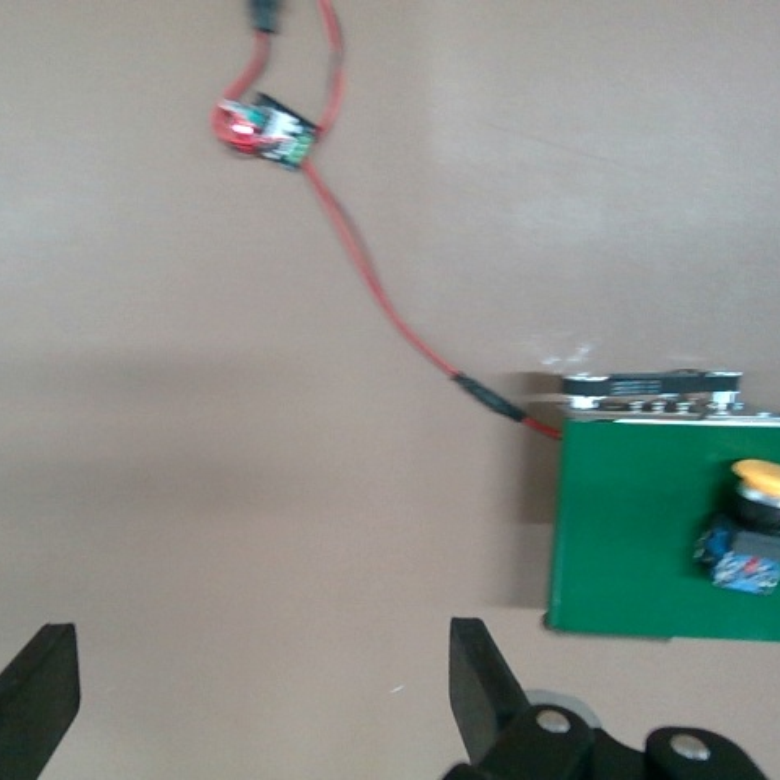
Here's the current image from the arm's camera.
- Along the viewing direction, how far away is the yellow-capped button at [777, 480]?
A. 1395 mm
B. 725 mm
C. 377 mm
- C
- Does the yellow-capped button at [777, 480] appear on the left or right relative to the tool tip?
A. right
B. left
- A
